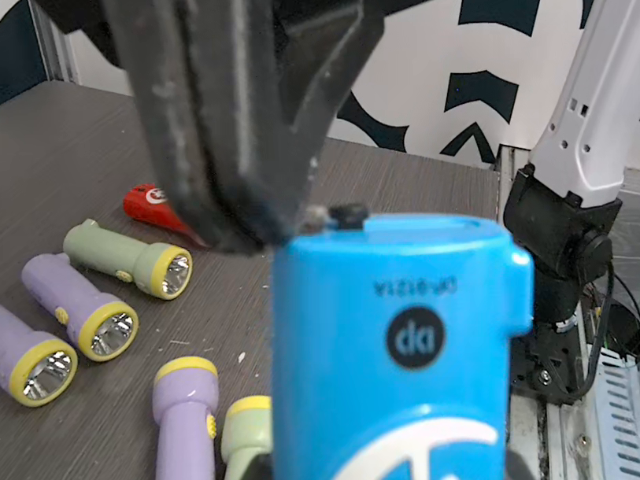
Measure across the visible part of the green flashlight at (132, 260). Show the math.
Real size ≈ 12.7 cm
Endpoints: (65, 240), (190, 279)
Size in the image = √((190 - 65)² + (279 - 240)²) = 131 px
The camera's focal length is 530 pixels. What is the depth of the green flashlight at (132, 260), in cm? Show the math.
Depth = focal length × real size / size in the image = 530 × 12.7 / 131 = 51.4 cm
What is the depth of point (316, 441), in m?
0.068
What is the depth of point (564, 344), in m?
0.472
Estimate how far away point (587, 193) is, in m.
0.402
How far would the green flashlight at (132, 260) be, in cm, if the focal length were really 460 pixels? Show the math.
Depth = focal length × real size / size in the image = 460 × 12.7 / 131 = 44.6 cm
